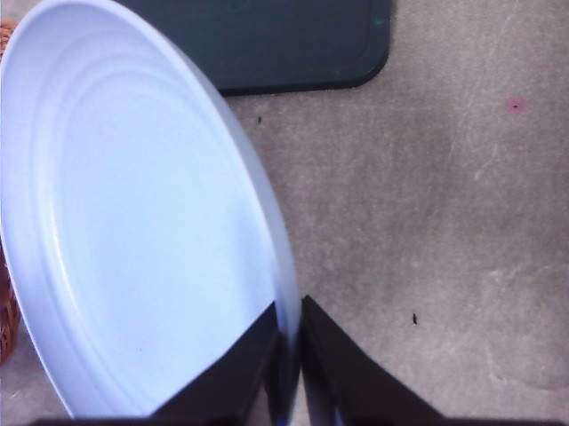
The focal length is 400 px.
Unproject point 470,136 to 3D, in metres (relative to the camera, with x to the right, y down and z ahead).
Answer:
(0.103, -0.044, 0.233)

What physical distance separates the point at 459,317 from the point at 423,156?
3.66 inches

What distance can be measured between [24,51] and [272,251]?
144 millimetres

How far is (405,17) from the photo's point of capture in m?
0.260

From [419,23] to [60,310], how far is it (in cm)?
27.0

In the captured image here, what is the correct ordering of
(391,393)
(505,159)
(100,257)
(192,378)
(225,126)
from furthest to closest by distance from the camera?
1. (505,159)
2. (100,257)
3. (192,378)
4. (225,126)
5. (391,393)

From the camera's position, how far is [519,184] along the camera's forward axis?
0.719ft

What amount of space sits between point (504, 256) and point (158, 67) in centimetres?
19.0

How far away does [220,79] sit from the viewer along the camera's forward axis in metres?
0.293

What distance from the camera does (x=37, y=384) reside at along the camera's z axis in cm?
30.4

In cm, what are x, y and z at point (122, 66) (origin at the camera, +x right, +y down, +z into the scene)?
(-6.1, -5.3, 14.6)

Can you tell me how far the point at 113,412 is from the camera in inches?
7.67

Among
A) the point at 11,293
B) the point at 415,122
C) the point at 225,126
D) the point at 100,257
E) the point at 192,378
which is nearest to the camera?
the point at 225,126

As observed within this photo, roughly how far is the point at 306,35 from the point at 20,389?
1.117 ft

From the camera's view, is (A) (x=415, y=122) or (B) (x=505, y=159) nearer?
(B) (x=505, y=159)

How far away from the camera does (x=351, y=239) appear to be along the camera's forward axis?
0.800 ft

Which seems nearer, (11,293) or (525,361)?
(525,361)

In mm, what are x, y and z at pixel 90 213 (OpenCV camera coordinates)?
(-99, 1, 199)

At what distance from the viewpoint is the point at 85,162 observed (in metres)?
0.189

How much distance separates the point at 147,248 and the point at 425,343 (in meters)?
0.153

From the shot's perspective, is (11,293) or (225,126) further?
(11,293)

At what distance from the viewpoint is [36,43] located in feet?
0.514

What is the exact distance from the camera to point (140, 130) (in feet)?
0.509
